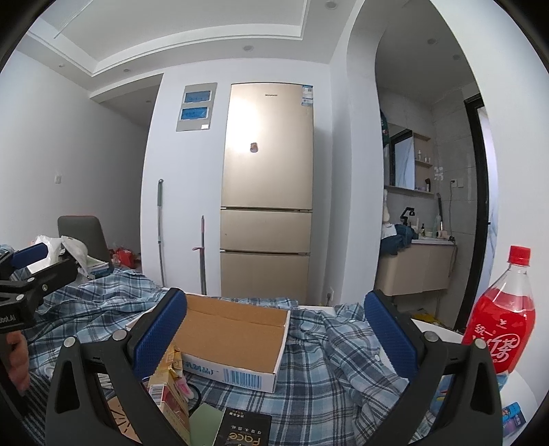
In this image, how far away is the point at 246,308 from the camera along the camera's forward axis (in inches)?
15.72

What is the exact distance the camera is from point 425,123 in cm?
159.6

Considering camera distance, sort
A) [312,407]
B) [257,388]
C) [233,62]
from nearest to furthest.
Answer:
[312,407]
[257,388]
[233,62]

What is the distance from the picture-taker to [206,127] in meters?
1.627

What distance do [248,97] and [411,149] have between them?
157.2 cm

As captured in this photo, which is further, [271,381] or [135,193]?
[135,193]

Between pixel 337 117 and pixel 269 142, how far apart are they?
75.3 cm

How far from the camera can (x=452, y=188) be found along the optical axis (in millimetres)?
1460

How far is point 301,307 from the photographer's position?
19.26 inches

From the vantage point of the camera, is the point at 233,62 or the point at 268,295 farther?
the point at 233,62

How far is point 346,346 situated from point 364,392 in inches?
3.79

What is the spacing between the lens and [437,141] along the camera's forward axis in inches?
62.72

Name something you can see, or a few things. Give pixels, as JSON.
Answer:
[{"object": "red drink bottle", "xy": [501, 322]}, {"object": "black pack", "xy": [245, 432]}]

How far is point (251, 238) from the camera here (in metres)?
1.203

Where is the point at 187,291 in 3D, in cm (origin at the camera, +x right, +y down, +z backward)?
(-78.7, 56.6, -175.6)

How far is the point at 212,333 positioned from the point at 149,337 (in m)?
0.322

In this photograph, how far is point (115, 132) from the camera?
2359 mm

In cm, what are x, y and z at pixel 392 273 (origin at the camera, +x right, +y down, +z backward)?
(83.2, 31.4, -128.7)
